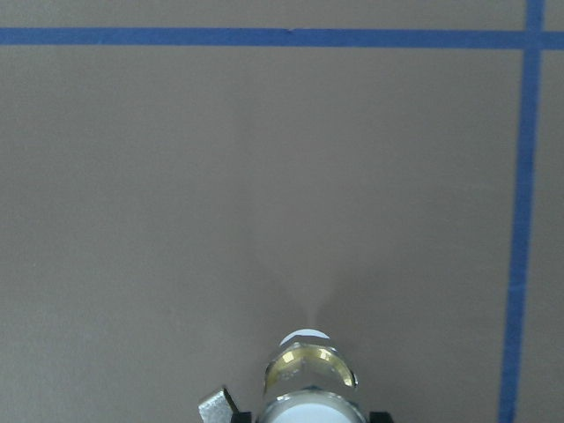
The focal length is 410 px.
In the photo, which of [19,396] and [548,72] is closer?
[548,72]

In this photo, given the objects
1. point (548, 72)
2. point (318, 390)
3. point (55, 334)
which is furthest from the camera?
point (55, 334)

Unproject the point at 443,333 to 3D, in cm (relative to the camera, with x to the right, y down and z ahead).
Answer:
(9.4, 7.0, 23.7)

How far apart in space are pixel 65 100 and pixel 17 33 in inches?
1.99

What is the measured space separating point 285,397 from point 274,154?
0.13 meters

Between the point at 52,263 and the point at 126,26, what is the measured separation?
0.15 m

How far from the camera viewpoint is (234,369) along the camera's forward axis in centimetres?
24.5

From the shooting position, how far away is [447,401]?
0.783 feet

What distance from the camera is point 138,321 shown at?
0.812 ft

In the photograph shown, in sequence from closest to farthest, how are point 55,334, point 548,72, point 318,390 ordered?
point 318,390 < point 548,72 < point 55,334

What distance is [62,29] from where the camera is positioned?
0.794 feet

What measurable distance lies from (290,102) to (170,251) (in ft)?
0.37

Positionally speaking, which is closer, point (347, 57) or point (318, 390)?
point (318, 390)

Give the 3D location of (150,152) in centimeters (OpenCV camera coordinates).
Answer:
(-7.8, -3.6, 24.2)

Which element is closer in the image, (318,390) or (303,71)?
(318,390)

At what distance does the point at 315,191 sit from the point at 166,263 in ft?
0.33

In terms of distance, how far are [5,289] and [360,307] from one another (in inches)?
8.56

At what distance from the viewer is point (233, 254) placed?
24.2 cm

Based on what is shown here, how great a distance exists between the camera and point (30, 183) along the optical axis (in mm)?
248

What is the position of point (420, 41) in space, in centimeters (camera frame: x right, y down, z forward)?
(7.8, -9.6, 23.0)

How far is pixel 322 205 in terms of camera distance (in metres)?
0.24

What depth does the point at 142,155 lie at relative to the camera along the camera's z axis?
0.796ft

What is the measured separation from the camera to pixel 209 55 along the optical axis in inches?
9.35
